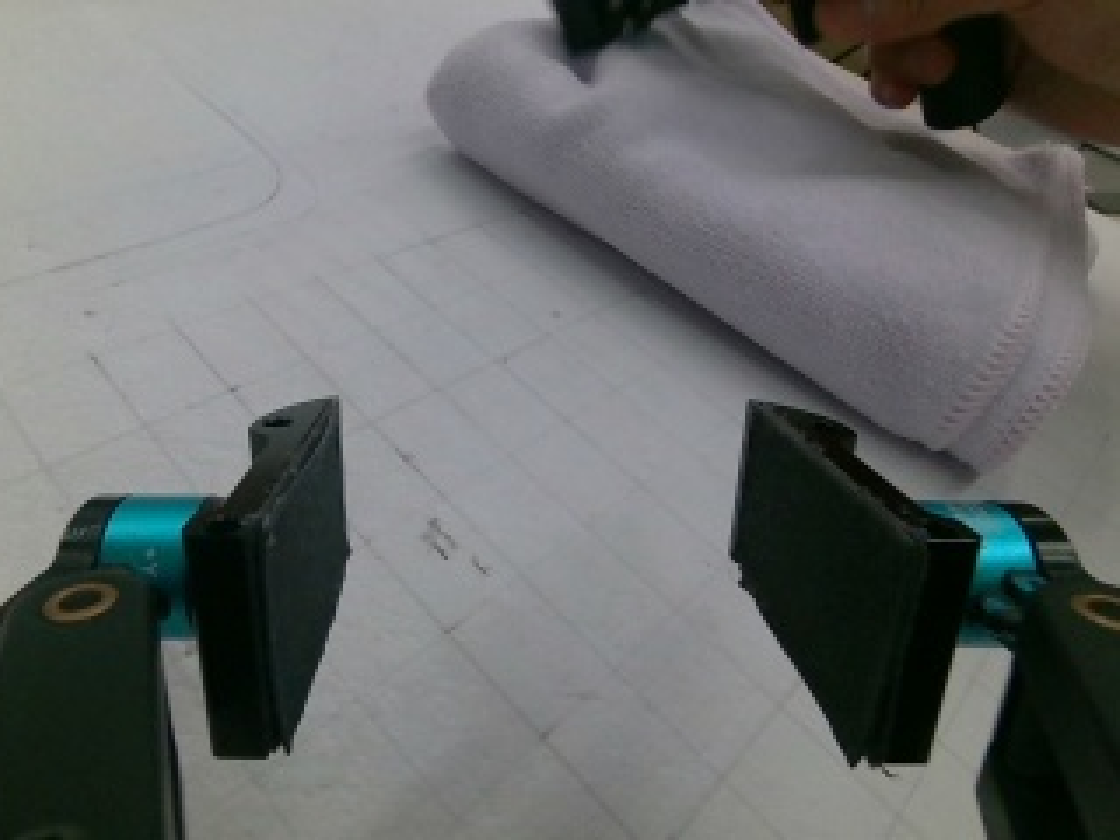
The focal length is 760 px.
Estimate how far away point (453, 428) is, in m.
0.17
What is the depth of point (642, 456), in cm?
17.7
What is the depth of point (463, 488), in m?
0.16
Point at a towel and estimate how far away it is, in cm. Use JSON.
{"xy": [778, 194], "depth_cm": 20.5}
